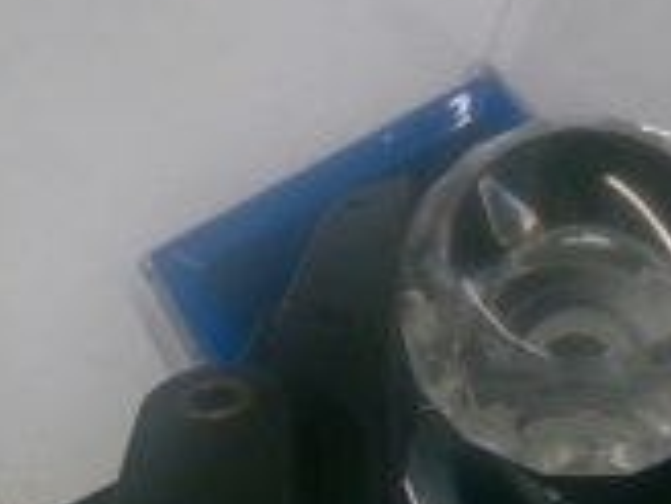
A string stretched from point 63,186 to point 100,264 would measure 2.5 centimeters.
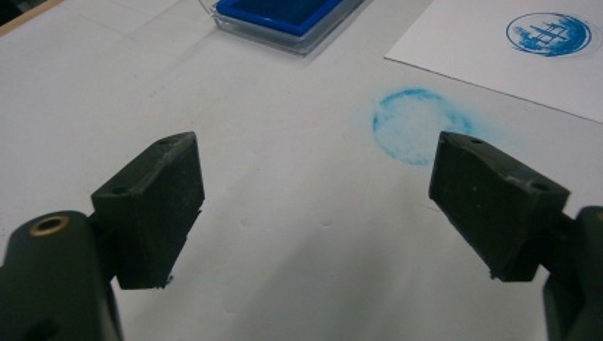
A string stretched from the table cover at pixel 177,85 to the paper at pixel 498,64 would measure 19.4 centimeters.
